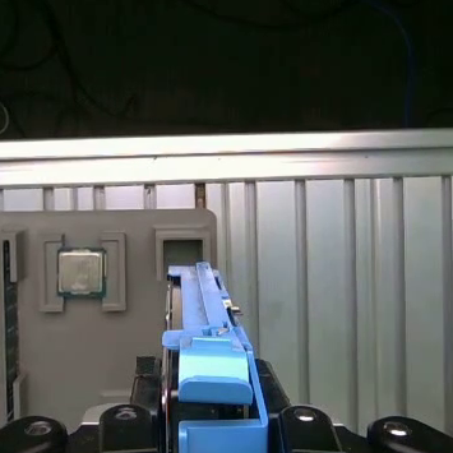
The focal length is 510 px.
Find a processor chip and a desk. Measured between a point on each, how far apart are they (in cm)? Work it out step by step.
Processor chip: at (79, 272), depth ≈ 37.9 cm
Desk: at (408, 294), depth ≈ 40.9 cm
Difference across the image ≈ 26.3 cm
Depth difference = 40.9 − 37.9 = 3.0 cm
Straight-line distance = √(difference across the image² + depth difference²) = √(26.3² + 3.0²) = 26.5 cm
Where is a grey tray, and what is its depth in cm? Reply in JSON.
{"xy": [87, 363], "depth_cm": 39.1}
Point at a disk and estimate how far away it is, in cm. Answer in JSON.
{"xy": [199, 306], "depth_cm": 18.1}
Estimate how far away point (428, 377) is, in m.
0.411
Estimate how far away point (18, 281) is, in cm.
37.9
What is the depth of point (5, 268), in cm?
36.8
